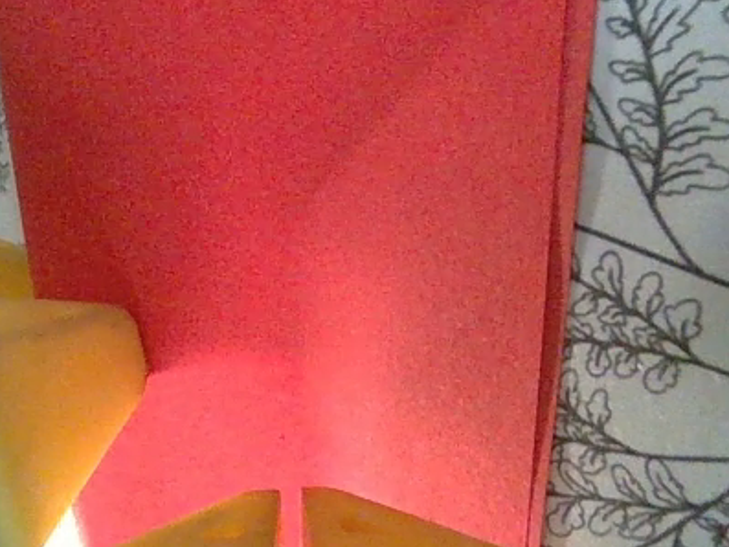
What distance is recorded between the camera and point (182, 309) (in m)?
0.11

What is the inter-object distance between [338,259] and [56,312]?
0.04 m

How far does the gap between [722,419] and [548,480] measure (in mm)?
21

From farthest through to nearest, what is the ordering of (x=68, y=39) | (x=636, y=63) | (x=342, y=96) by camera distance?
(x=68, y=39) → (x=342, y=96) → (x=636, y=63)

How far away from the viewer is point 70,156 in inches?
4.55

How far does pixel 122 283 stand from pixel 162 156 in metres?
0.03

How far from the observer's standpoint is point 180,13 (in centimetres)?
9.4

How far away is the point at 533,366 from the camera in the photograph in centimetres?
7.9

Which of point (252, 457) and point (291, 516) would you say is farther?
point (252, 457)

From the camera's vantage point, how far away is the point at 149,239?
11.2cm

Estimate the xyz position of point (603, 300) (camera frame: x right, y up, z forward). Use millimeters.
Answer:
(23, -2, 72)

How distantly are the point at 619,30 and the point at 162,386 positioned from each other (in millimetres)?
90

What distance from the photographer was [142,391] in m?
0.12

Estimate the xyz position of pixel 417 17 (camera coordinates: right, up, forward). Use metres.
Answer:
(0.005, 0.027, 0.075)

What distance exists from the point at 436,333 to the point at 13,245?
0.10 metres

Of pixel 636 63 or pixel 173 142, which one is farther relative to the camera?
pixel 173 142

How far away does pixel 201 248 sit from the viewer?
10.7 cm

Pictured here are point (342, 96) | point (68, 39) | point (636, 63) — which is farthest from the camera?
point (68, 39)

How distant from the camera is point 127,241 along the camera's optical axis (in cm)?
11.5

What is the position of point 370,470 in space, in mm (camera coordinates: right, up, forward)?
(1, -27, 100)

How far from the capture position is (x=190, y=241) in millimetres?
108

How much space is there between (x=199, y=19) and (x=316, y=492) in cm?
6.3

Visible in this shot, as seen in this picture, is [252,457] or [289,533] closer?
[289,533]
